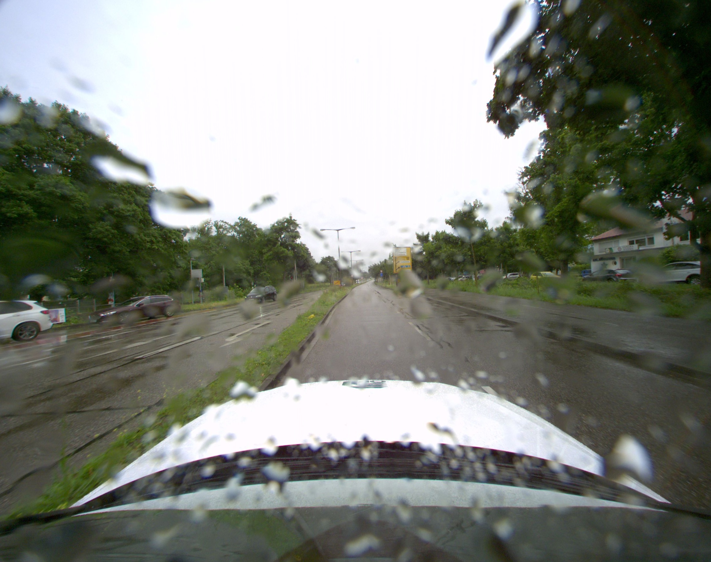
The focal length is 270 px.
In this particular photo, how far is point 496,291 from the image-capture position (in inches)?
738

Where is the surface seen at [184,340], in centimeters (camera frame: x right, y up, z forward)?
(-522, -179, 789)

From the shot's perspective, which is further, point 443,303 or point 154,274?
point 154,274

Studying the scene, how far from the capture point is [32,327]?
11319mm

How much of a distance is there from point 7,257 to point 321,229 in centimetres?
3176

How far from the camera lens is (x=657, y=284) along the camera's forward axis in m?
16.5

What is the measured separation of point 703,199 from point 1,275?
4156 cm

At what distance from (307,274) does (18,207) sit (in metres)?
48.4

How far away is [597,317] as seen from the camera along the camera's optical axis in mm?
7972

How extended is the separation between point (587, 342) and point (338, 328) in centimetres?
626

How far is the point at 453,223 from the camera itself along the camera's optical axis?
24.2 m

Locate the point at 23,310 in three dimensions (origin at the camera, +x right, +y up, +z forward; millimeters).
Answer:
(-14073, -1276, 11103)

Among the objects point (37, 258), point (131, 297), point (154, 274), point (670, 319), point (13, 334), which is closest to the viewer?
point (670, 319)

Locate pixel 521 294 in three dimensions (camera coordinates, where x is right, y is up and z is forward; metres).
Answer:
(9.33, -0.86, 15.39)

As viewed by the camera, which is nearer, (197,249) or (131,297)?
(131,297)

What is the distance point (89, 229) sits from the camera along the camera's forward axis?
2609 cm

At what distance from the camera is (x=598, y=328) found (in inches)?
260

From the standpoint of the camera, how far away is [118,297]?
31.7 meters

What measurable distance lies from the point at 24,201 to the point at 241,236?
138 ft

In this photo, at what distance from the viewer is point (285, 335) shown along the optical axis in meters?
6.68

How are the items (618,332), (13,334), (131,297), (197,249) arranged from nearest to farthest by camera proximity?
1. (618,332)
2. (13,334)
3. (131,297)
4. (197,249)

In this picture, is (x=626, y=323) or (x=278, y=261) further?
(x=278, y=261)

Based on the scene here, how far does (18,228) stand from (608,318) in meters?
37.7
